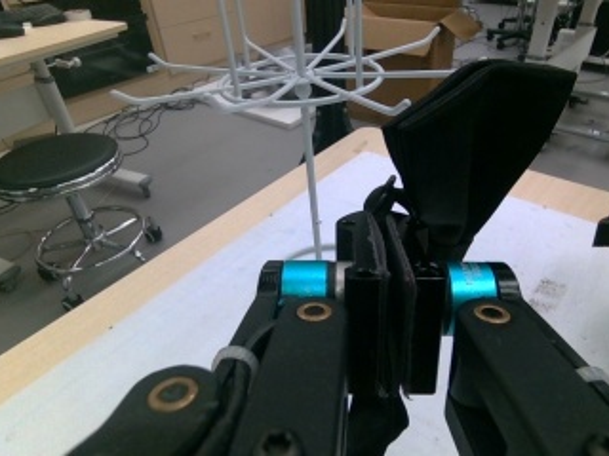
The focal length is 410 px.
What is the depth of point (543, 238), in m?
0.438
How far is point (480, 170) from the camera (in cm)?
10.1
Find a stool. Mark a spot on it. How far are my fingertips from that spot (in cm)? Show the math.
Where the fingertips would meet: pixel (372, 255), depth: about 11.4 cm
Stool: pixel (59, 164), depth: about 105.2 cm
Ahead = object depth - fingertip depth = 105.2 - 11.4 = 93.8 cm
Right of the fingertips: about -72.0 cm
Down from the fingertips: about -17.2 cm
Total distance = sqrt(ahead^2 + right^2 + down^2) = sqrt(93.8^2 + (-72.0)^2 + (-17.2)^2) = 119.5 cm
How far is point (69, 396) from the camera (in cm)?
30.8
